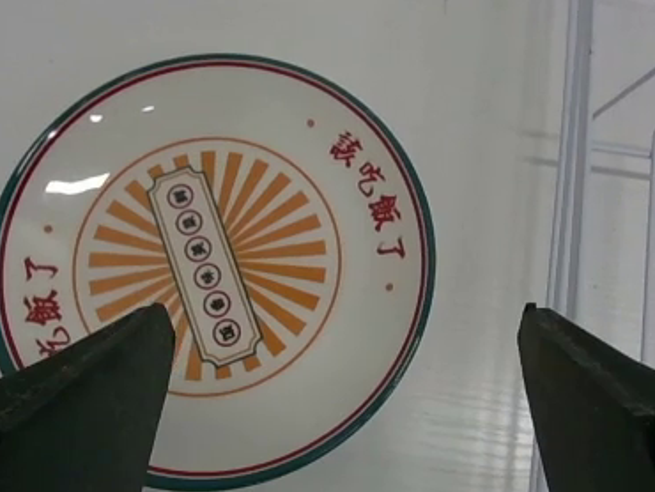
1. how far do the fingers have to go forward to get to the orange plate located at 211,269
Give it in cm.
11.7
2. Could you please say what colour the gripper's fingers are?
Black
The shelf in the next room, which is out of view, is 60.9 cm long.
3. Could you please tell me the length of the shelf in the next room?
60.9 cm
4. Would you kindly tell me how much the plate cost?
The photo can't tell me that
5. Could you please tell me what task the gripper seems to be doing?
Possibly reaching for a plate
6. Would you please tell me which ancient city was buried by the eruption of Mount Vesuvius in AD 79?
Pompeii
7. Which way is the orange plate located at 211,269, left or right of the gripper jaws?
left
